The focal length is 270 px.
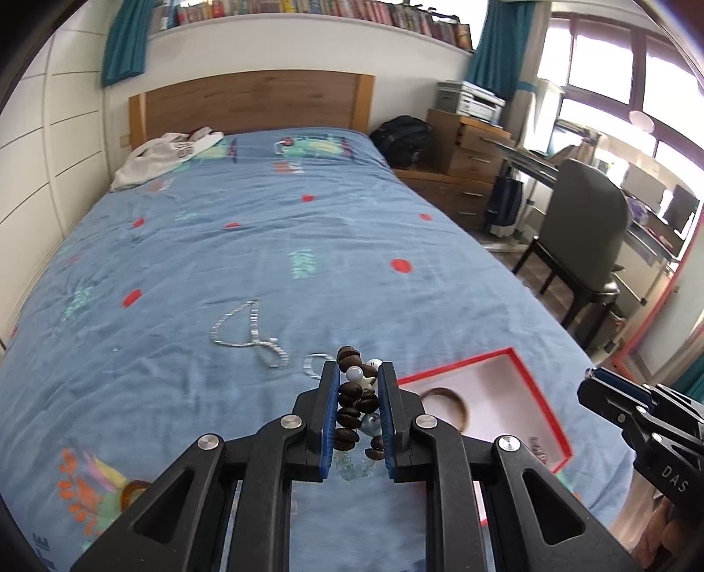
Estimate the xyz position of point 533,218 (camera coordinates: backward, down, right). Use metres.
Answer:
(-1.614, -0.588, 1.277)

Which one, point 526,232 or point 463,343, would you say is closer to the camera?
point 463,343

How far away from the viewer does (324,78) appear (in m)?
1.226

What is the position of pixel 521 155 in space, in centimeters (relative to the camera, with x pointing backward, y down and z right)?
(-113.6, -78.9, 89.7)

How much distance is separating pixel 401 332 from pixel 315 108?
1.564 meters

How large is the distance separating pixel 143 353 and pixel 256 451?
1.271 feet

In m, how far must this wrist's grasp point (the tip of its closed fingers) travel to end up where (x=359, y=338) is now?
0.269

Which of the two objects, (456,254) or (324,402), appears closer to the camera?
(324,402)

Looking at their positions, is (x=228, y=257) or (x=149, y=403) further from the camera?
(x=228, y=257)

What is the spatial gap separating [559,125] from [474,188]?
850 millimetres

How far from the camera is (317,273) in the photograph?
1.657 feet

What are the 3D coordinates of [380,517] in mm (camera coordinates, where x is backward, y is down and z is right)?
(-216, 229, 24)

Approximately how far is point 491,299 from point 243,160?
114.3 cm

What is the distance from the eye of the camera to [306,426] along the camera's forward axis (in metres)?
0.080

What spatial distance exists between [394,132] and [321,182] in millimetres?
914

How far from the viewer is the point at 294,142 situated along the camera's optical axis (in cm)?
113.7

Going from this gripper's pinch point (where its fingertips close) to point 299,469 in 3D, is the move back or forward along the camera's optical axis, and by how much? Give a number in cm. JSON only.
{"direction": "back", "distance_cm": 6.4}

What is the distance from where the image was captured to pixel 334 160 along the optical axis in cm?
112.8

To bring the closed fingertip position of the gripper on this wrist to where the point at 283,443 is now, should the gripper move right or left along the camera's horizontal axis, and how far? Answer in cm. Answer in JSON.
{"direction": "left", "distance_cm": 2.1}

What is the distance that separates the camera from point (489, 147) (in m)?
1.418

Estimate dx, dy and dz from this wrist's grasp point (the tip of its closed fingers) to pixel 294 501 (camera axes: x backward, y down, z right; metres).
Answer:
(-0.092, 0.179, -0.067)

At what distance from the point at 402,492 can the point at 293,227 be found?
0.581 meters

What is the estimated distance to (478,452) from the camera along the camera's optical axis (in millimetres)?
67

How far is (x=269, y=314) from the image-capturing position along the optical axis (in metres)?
0.408

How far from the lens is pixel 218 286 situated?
439 mm

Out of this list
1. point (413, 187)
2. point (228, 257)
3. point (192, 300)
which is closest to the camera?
point (192, 300)

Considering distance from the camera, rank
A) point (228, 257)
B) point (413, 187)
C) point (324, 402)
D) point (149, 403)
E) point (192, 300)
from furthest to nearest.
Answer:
point (413, 187) → point (228, 257) → point (192, 300) → point (149, 403) → point (324, 402)
